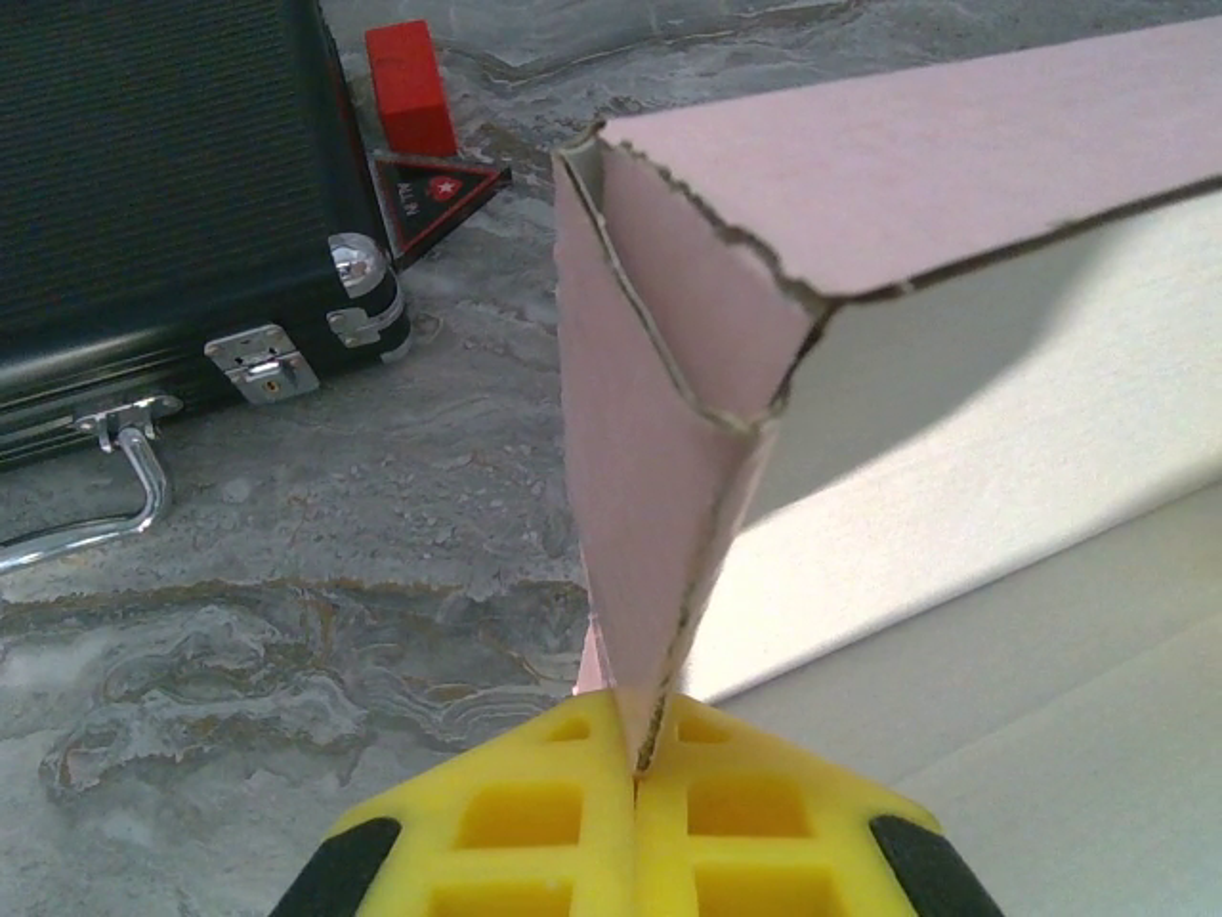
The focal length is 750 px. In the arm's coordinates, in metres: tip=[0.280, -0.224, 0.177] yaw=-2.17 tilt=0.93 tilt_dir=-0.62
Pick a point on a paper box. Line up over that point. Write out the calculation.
Paper box: at (652, 480)
Where the gripper would land: (630, 741)
Offset right in the picture ≈ 0.001 m
Offset up in the picture ≈ 0.014 m
Picture right, in the arm's axes = (cos(yaw), sin(yaw)) = (cos(-2.17), sin(-2.17)) = (-0.564, -0.826)
Picture up, in the arm's axes = (-sin(yaw), cos(yaw)) = (0.826, -0.564)
Move = offset right × picture right + offset up × picture up = 0.001 × (-0.564, -0.826) + 0.014 × (0.826, -0.564) = (0.011, -0.009) m
Goal = tip + move = (0.280, -0.224) + (0.011, -0.009) = (0.291, -0.233) m
Length of the move = √(0.011² + (-0.009)²) = 0.014 m
Lined up before moving (within 0.02 m)? 0.014 < 0.02, so yes
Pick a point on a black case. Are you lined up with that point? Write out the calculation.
Black case: at (153, 172)
Where the gripper would land: (630, 741)
Offset right in the picture ≈ -0.167 m
Offset up in the picture ≈ 0.201 m
Picture right, in the arm's axes = (cos(yaw), sin(yaw)) = (cos(-2.17), sin(-2.17)) = (-0.564, -0.826)
Picture up, in the arm's axes = (-sin(yaw), cos(yaw)) = (0.826, -0.564)
Move = offset right × picture right + offset up × picture up = -0.167 × (-0.564, -0.826) + 0.201 × (0.826, -0.564) = (0.260, 0.025) m
Goal = tip + move = (0.280, -0.224) + (0.260, 0.025) = (0.540, -0.199) m
Length of the move = √(0.260² + 0.025²) = 0.261 m
Lined up (within 0.02 m)? 0.261 ≥ 0.02, so no
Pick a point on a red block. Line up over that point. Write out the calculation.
Red block: at (403, 86)
Where the gripper would land: (630, 741)
Offset right in the picture ≈ -0.098 m
Offset up in the picture ≈ 0.290 m
Picture right, in the arm's axes = (cos(yaw), sin(yaw)) = (cos(-2.17), sin(-2.17)) = (-0.564, -0.826)
Picture up, in the arm's axes = (-sin(yaw), cos(yaw)) = (0.826, -0.564)
Move = offset right × picture right + offset up × picture up = -0.098 × (-0.564, -0.826) + 0.290 × (0.826, -0.564) = (0.295, -0.083) m
Goal = tip + move = (0.280, -0.224) + (0.295, -0.083) = (0.575, -0.307) m
Length of the move = √(0.295² + (-0.083)²) = 0.306 m
Lined up before moving (within 0.02 m)? 0.306 ≥ 0.02, so no
